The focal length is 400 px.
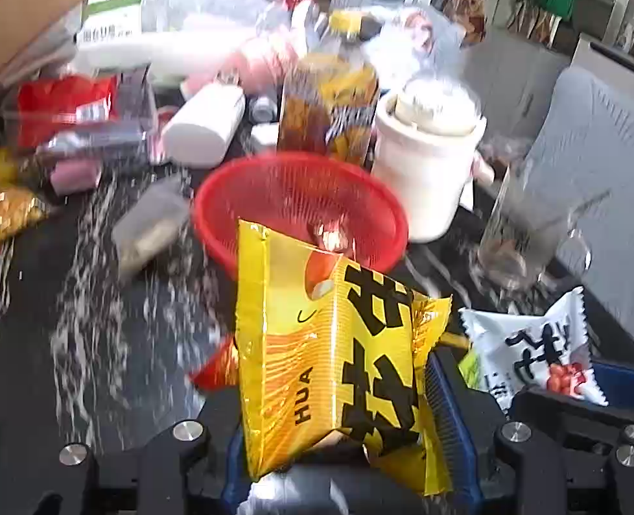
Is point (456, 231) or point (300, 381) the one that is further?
point (456, 231)

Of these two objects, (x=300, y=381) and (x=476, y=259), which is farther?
(x=476, y=259)

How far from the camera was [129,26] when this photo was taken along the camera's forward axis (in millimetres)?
557

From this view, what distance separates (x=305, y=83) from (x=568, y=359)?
0.330 meters

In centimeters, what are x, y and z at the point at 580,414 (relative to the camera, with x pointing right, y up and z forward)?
(8.7, -5.3, 10.4)

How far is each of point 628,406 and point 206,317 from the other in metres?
0.281

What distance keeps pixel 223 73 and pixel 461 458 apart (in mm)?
572

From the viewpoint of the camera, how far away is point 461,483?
70 mm

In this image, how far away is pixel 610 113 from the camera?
1.803 feet

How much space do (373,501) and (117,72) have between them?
609 mm

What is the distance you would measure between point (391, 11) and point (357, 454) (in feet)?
2.331

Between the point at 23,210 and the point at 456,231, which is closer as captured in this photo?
the point at 23,210

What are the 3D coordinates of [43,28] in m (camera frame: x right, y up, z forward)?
(-0.285, 0.228, 0.284)

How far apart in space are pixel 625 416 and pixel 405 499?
0.527ft

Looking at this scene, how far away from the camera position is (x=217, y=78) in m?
0.523

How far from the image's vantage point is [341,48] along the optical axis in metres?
0.354

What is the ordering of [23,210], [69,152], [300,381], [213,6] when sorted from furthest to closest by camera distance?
[213,6], [69,152], [23,210], [300,381]

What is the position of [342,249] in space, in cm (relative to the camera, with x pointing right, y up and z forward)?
(2.3, 0.7, 36.1)

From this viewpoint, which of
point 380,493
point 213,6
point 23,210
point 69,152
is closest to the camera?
point 380,493

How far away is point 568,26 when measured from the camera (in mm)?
2135

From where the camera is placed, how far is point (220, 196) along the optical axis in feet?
1.136

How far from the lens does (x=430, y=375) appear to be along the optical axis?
10.3 cm

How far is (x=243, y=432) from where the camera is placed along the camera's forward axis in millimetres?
81
